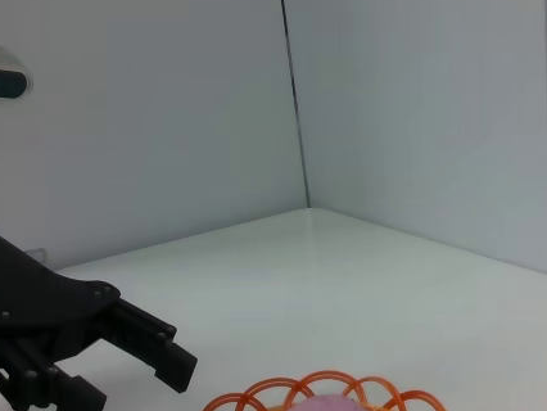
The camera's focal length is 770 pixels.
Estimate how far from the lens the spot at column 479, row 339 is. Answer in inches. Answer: That's 20.4 inches.
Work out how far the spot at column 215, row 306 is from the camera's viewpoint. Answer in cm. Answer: It's roughly 64.8 centimetres from the lens.
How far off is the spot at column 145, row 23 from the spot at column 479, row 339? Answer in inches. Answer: approx 19.5 inches
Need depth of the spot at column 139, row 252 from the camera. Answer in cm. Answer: It's 84.0 centimetres away.
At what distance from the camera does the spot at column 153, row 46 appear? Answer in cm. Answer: 83.0 centimetres.
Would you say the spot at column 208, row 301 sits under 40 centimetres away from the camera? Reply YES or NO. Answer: NO
